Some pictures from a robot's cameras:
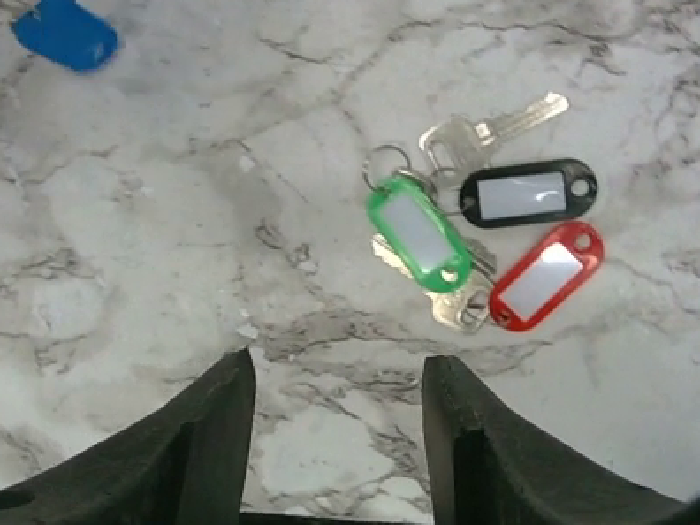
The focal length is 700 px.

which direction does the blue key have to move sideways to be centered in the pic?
right

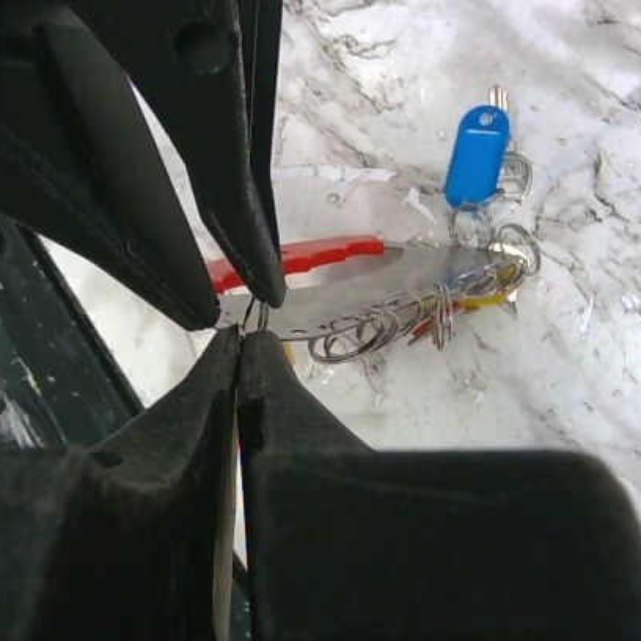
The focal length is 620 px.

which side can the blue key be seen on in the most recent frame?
right

